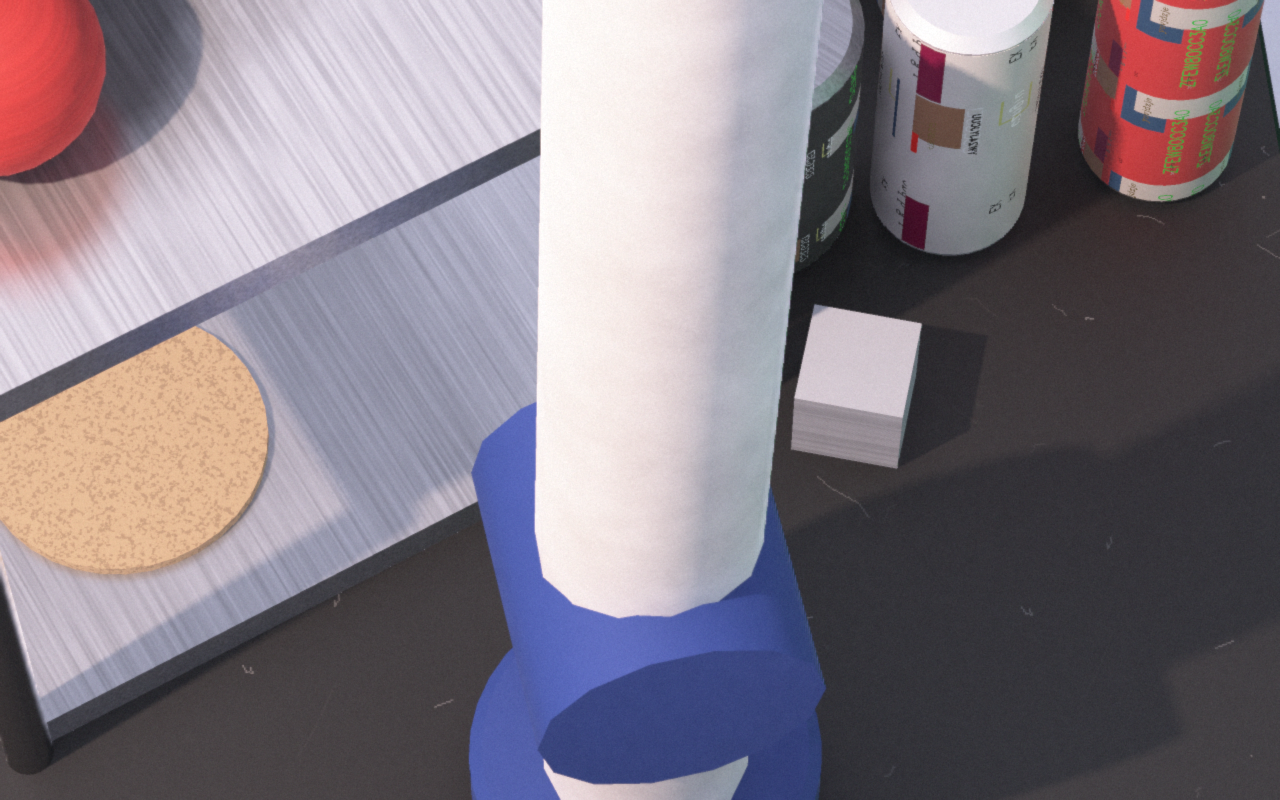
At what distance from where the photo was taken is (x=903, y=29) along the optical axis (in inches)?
57.51

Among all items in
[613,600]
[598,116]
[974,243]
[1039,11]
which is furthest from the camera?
[974,243]

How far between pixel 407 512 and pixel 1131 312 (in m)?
0.256

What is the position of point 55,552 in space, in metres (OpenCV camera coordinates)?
(-0.189, 0.049, 1.494)

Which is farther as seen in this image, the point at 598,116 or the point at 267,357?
the point at 267,357

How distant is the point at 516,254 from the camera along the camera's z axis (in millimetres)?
1551

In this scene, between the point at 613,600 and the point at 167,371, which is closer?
the point at 613,600

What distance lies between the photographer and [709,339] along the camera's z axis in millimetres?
1154

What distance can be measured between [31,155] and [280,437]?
245mm

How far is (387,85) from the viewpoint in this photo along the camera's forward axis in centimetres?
133.7

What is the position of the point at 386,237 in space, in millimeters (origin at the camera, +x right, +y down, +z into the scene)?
(-85, -55, 1555)

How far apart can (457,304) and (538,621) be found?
25.4cm

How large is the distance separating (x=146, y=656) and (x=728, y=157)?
18.15 inches

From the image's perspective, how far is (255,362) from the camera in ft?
5.025

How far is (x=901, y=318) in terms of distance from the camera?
1.557 m

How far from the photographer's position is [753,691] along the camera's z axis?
131.3 cm

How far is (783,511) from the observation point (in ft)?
4.994
